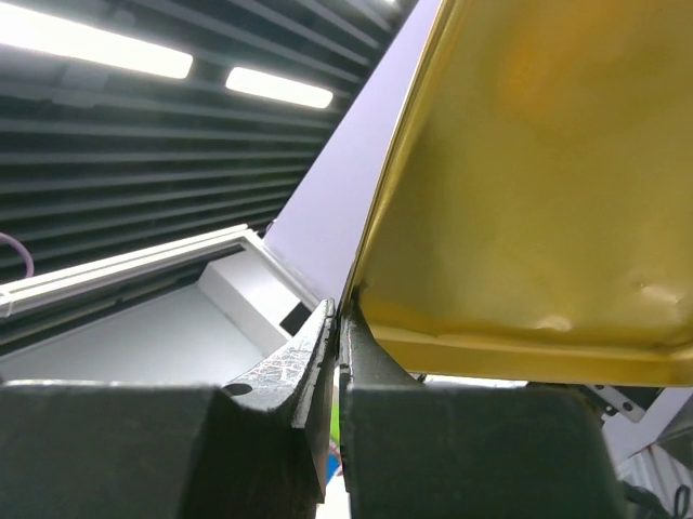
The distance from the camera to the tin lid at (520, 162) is 5.5 in.
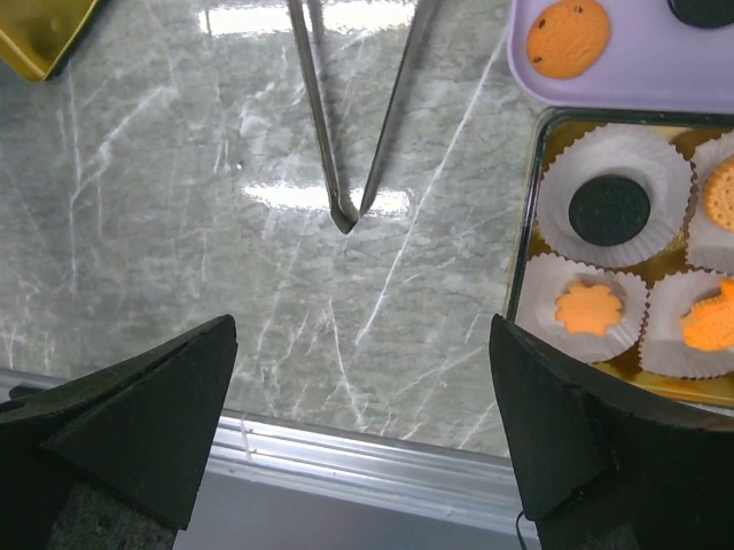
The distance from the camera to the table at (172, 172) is 14.2 in.
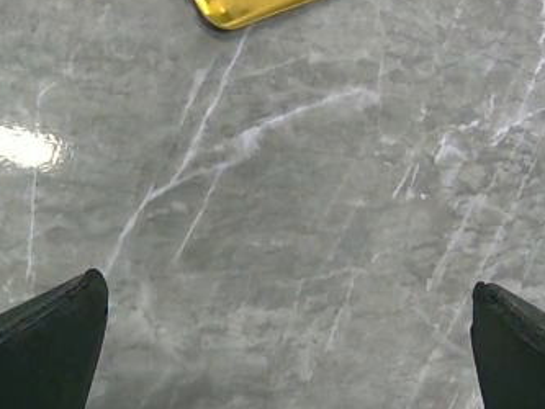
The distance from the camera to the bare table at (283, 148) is 14.8 in.
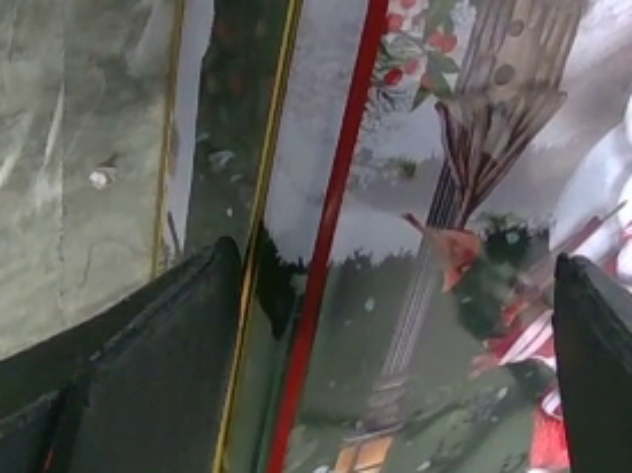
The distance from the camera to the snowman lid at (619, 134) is 5.8 in.
